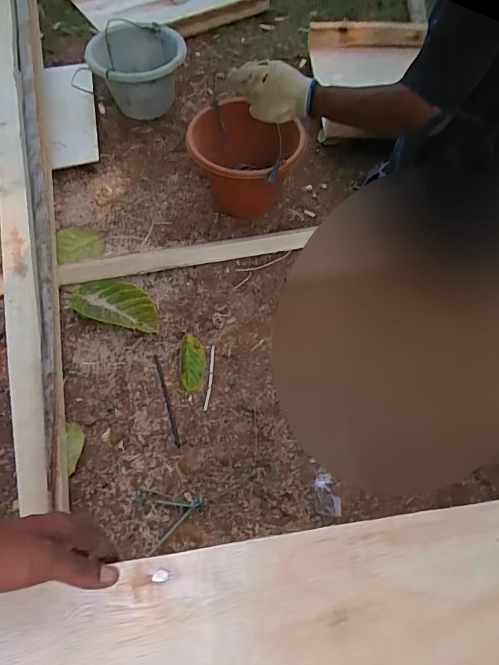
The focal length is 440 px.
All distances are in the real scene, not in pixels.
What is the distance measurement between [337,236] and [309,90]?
0.272 meters

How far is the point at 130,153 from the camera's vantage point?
1.147 meters

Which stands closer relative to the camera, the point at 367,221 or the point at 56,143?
the point at 367,221

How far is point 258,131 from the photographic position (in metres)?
0.958

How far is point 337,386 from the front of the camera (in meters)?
0.918

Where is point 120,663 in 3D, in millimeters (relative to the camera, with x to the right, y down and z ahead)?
(-109, 280, 371)

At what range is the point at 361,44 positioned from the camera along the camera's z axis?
1.383 m

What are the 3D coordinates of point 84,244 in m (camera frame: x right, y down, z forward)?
(-0.376, -0.201, 0.998)

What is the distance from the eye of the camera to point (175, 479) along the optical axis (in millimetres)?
767

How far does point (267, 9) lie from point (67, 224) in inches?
44.06

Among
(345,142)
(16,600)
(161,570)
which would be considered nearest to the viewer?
(16,600)

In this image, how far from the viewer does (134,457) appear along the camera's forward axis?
2.580 feet

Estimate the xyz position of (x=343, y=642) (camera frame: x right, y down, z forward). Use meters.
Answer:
(0.097, 0.320, 0.454)

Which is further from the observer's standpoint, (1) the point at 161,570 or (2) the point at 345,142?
(2) the point at 345,142

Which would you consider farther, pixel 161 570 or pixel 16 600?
pixel 161 570

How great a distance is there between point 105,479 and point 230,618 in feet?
1.364

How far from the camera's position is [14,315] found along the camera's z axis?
789 millimetres

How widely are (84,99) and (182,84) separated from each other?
275mm

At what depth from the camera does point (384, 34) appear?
1.368 metres

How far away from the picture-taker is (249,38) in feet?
5.164

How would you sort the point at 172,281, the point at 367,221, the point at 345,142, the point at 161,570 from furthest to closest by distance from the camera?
the point at 345,142 > the point at 172,281 > the point at 367,221 > the point at 161,570

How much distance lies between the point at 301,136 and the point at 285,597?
85.2 cm

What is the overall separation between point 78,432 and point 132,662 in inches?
18.92
